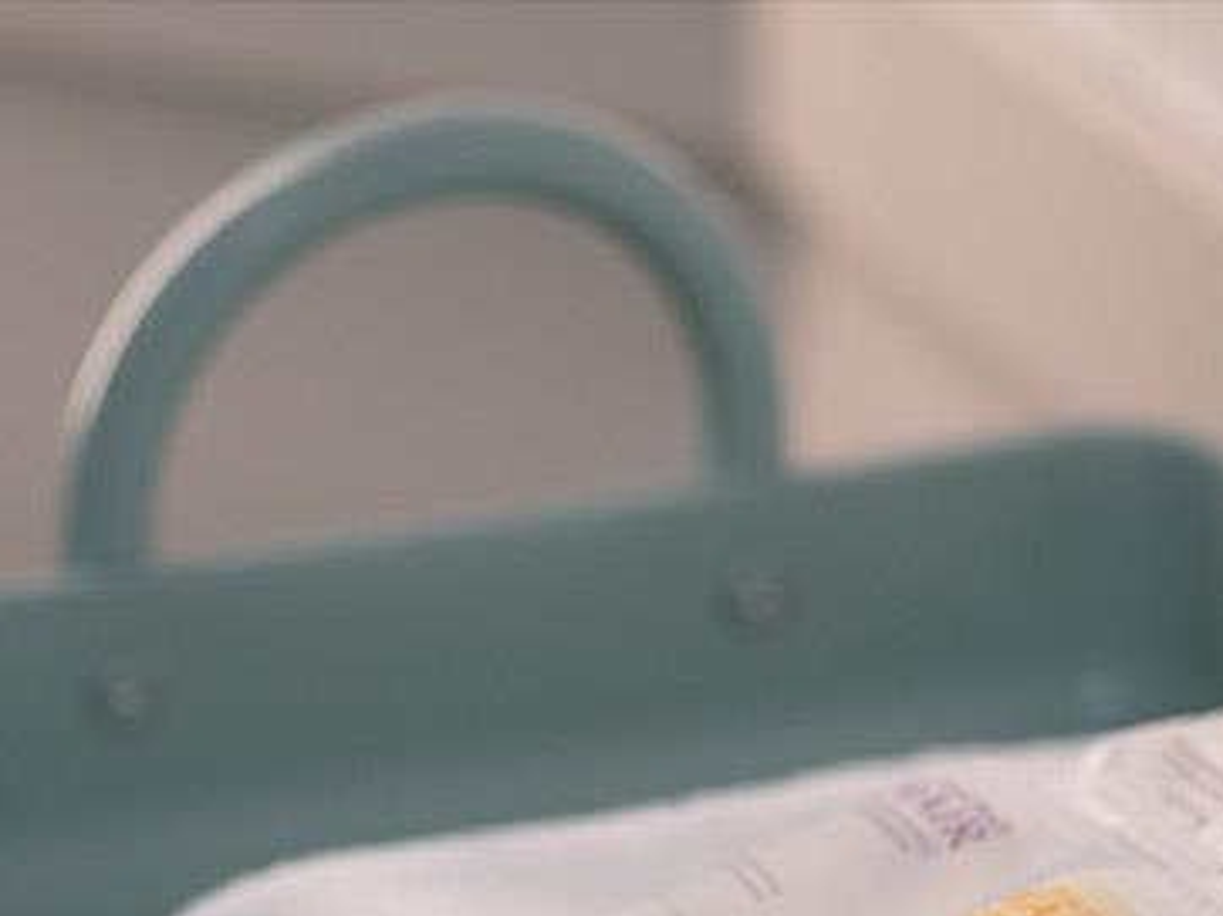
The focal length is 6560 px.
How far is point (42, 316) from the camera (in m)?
1.72
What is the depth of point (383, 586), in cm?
139.5
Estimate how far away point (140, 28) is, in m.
1.75
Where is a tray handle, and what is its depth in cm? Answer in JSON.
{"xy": [356, 194], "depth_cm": 140.3}
